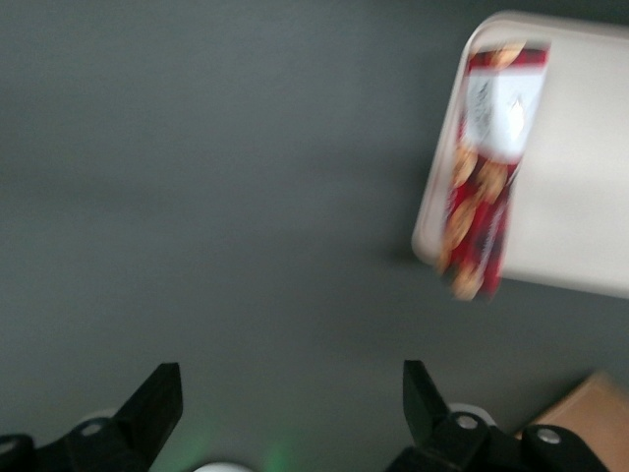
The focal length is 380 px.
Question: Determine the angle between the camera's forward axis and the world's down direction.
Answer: 24 degrees

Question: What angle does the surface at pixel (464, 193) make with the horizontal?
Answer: 55 degrees

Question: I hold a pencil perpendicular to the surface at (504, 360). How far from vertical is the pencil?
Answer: 0 degrees

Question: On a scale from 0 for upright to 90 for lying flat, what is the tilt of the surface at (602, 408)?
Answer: 44 degrees

